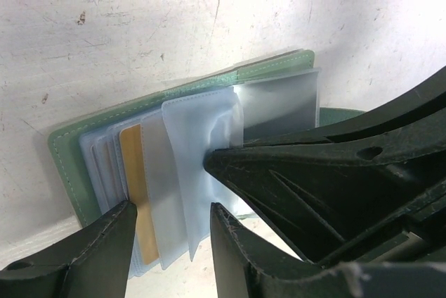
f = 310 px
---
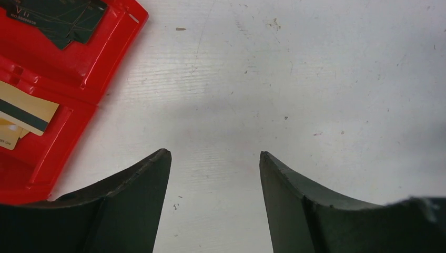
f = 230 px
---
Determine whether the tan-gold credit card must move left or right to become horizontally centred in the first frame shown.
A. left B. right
B
